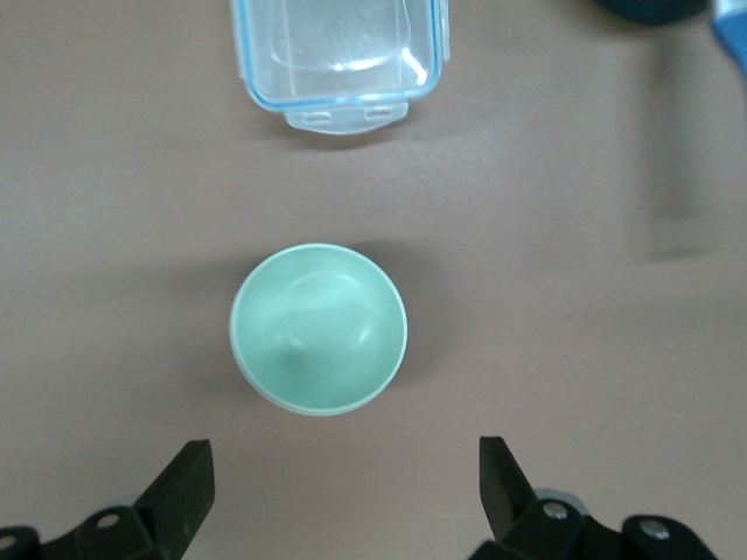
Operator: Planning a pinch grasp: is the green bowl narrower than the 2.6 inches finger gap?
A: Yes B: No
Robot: B: No
